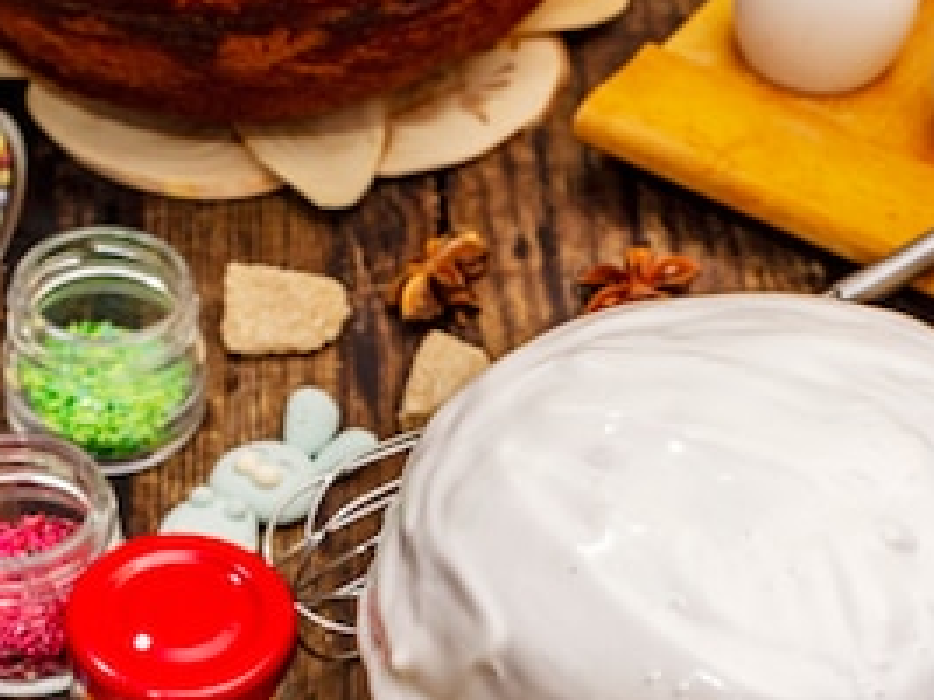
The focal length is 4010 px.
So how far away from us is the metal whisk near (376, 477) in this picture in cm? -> About 88.4 cm
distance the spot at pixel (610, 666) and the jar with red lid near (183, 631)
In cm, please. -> About 12.0 cm
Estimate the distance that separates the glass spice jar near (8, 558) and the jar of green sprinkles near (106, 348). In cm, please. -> About 6.8 cm
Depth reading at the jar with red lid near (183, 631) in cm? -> About 78.8 cm
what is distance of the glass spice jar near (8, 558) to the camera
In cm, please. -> About 82.1 cm
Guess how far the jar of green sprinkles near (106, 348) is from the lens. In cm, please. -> About 86.6 cm
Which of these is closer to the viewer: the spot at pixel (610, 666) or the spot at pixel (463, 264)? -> The spot at pixel (610, 666)
